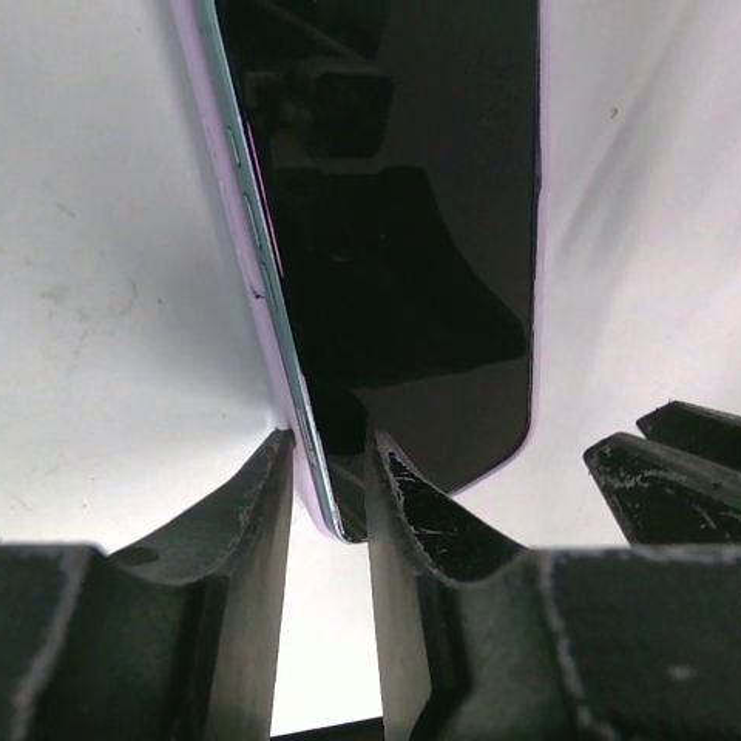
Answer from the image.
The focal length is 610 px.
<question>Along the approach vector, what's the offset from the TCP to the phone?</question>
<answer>Estimated 3.1 centimetres.</answer>
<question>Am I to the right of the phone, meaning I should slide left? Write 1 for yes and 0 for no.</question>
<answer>0</answer>
